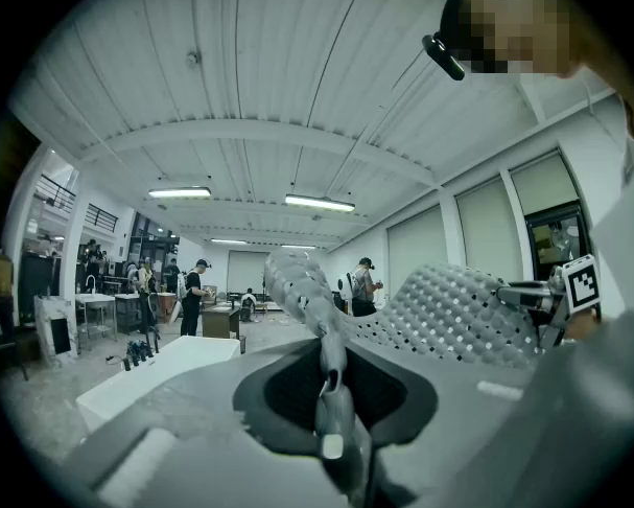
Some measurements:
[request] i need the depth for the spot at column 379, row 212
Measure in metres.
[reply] 3.24 m
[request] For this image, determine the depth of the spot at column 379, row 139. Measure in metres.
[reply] 1.52 m
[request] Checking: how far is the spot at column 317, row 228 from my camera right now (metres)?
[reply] 4.38 m
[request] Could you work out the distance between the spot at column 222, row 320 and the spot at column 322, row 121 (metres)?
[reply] 2.97 m
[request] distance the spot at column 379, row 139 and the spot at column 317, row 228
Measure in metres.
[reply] 3.01 m
